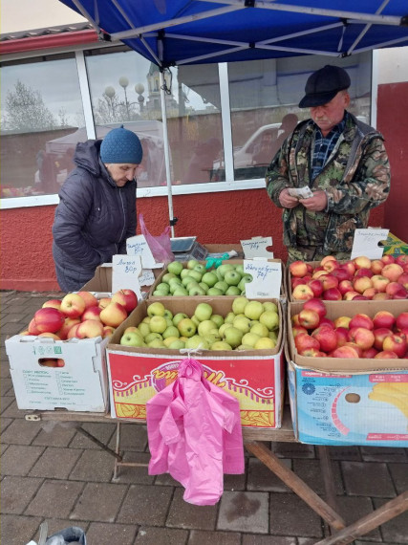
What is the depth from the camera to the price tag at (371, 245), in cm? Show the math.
Edges: (353, 240), (386, 240)
True span across the view ≈ 18.8 cm
Span in the image = 386 - 353 = 33 px
Focal length ≈ 430 px
Distance = focal length · true span / span in the image = 430 · 18.8 / 33 = 245.0 cm
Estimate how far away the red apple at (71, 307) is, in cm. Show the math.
Edges: (60, 307), (85, 307)
True span across the view ≈ 11.9 cm
Span in the image = 85 - 60 = 25 px
Distance = focal length · true span / span in the image = 430 · 11.9 / 25 = 204.7 cm
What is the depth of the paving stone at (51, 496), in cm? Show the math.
Edges: (27, 513), (82, 484)
True span across the view ≈ 35.2 cm
Span in the image = √((82 - 27)² + (513 - 484)²) = 62 px
Distance = focal length · true span / span in the image = 430 · 35.2 / 62 = 244.1 cm
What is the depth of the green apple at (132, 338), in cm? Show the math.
Edges: (120, 339), (143, 340)
True span across the view ≈ 9.3 cm
Span in the image = √((143 - 120)² + (340 - 339)²) = 23 px
Distance = focal length · true span / span in the image = 430 · 9.3 / 23 = 173.9 cm
